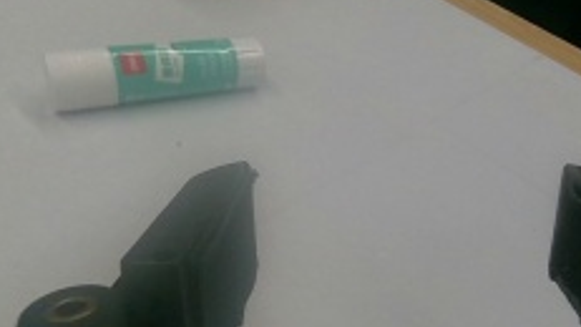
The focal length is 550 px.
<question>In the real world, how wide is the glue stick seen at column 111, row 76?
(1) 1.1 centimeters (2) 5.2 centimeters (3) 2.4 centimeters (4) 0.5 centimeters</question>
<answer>3</answer>
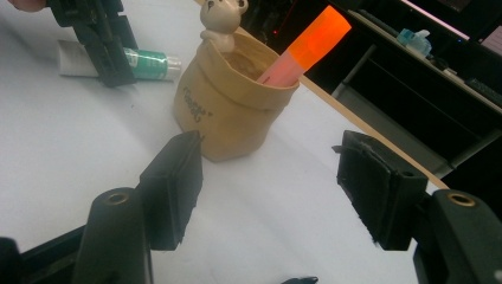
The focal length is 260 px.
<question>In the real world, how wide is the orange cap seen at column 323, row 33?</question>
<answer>2.1 centimeters</answer>
